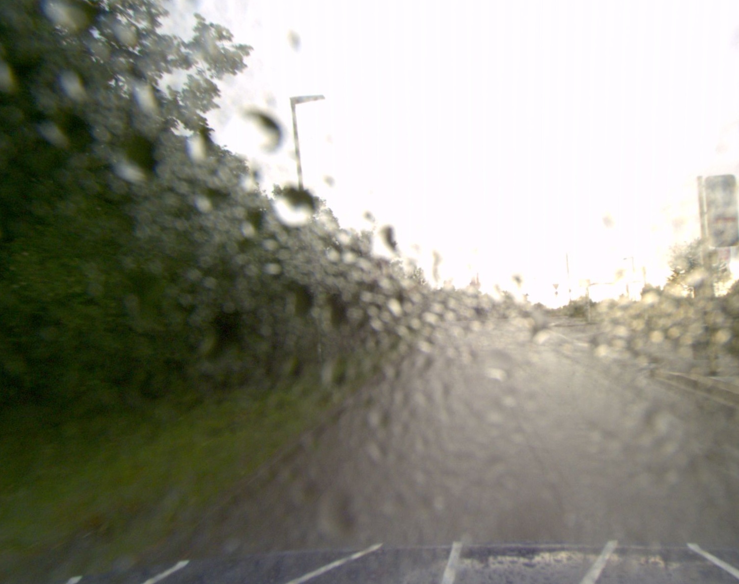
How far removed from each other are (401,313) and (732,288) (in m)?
12.3

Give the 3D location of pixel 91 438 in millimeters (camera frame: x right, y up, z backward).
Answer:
(-3543, -1957, -6812)

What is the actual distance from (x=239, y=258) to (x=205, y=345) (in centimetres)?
174

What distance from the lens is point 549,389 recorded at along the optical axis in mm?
8102

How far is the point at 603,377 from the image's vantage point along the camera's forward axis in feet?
28.9

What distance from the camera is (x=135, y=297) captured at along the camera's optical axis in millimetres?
6976

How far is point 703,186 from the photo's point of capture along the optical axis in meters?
7.49

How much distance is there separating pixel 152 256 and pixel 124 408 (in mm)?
2456

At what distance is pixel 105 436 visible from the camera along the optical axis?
22.5 feet

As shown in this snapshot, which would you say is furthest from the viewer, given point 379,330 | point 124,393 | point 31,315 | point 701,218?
point 379,330

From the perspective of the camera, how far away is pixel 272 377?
38.5 feet

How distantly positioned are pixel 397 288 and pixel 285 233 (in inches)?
334

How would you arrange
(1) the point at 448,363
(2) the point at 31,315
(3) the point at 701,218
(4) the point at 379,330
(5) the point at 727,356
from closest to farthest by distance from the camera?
(2) the point at 31,315, (3) the point at 701,218, (5) the point at 727,356, (1) the point at 448,363, (4) the point at 379,330

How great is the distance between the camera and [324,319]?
10802 mm

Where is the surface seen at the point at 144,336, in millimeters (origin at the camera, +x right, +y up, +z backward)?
(-2725, -586, -6422)

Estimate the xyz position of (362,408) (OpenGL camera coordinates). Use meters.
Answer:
(-0.04, -2.02, -7.99)

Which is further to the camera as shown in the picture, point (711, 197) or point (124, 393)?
point (124, 393)

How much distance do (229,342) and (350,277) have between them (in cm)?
669

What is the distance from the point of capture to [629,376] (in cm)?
869

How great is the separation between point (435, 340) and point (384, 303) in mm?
5190

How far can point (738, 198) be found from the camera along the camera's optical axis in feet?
23.8

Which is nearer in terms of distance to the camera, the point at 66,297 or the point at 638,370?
the point at 66,297
